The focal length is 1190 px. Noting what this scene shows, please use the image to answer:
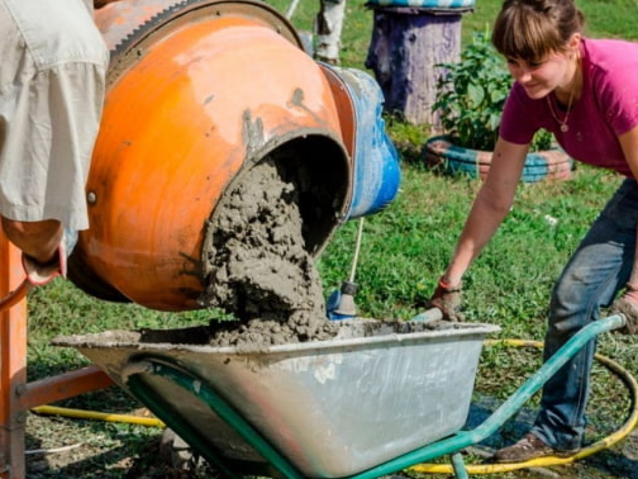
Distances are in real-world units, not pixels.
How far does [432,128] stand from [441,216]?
197 cm

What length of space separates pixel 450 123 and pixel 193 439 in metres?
4.55

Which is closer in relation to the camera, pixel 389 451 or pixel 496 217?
pixel 389 451

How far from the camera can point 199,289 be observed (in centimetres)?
274

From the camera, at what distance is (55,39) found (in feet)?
7.04

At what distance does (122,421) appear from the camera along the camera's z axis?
13.0 ft

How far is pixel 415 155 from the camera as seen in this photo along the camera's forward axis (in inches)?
293

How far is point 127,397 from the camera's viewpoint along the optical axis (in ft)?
14.1

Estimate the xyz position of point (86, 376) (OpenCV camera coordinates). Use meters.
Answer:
(-0.59, 0.35, 3.07)

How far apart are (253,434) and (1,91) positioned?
95 cm

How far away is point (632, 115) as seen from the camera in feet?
10.4

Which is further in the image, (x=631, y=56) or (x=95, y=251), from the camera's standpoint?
(x=631, y=56)

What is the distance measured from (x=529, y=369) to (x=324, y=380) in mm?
2199

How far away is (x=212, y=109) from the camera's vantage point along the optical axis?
265 centimetres

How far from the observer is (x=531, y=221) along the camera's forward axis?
6.12 meters

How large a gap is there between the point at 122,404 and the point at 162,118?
185cm

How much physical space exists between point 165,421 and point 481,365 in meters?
1.98

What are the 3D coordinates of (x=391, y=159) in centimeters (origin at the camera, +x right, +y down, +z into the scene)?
(21, -23, 344)

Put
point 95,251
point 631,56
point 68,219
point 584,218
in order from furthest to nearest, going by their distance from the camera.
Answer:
1. point 584,218
2. point 631,56
3. point 95,251
4. point 68,219

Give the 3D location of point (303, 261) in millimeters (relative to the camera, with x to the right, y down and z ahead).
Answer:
(-38, 53, 2847)

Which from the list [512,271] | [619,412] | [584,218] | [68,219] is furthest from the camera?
[584,218]

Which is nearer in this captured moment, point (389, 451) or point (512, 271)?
point (389, 451)

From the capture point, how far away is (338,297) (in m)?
3.51
